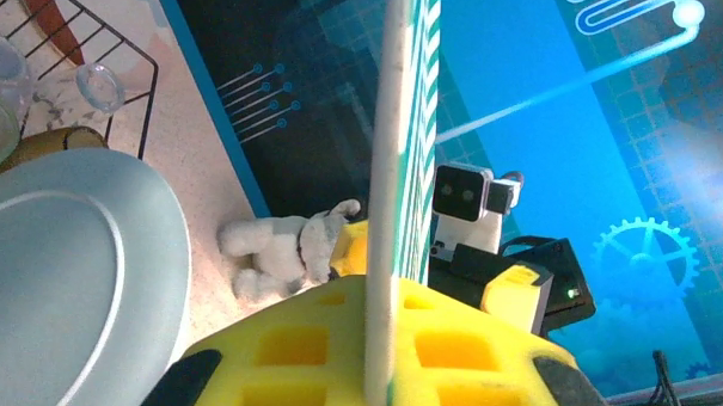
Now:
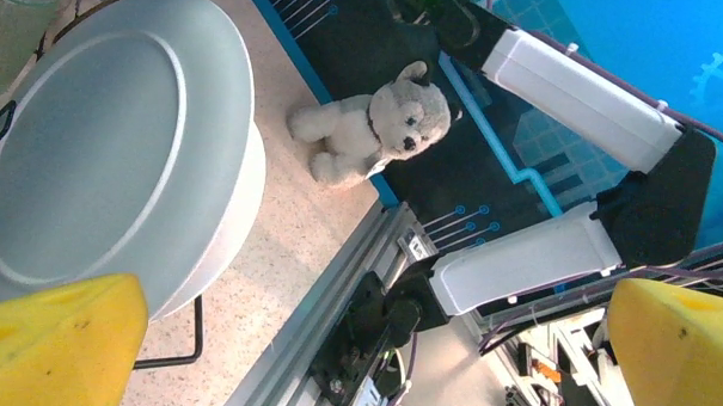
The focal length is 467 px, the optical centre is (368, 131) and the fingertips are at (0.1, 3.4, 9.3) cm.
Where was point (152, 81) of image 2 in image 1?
[91, 256]
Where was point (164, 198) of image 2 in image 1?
[87, 386]
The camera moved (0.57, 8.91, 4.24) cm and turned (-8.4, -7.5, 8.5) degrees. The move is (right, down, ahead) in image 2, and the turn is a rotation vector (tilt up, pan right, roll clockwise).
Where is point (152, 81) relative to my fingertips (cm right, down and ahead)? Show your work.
Same point in image 1: (91, 256)
Lens distortion: small
With the camera's turn undone = (91, 256) rotated by (8.4, 7.5, -8.5) degrees = (189, 211)
Shift in y = 211 − 81 = 130 px
Pixels from centre = 211 − 131 = 80 px
Depth = (focal length × move down − pixels from centre × move ahead) ÷ shift = (467 × 8.91 − 80 × 4.24) ÷ 130 = (4160.97 − 339.2) ÷ 130 = 3821.77 ÷ 130 = 29.4 cm
Right of the camera = (x − centre x) × depth ÷ focal length = (152 − 368) × 29.4 ÷ 467 = -13.6 cm
Down from the camera = (y − centre y) × depth ÷ focal length = (81 − 131) × 29.4 ÷ 467 = -3.1 cm
Offset = (right, down, depth) − fingertips = (-13.6, -3.1, 29.4) − (0.1, 3.4, 9.3) = (-13.7, -6.5, 20.1) cm
Would closing now pinch that exact spot? no
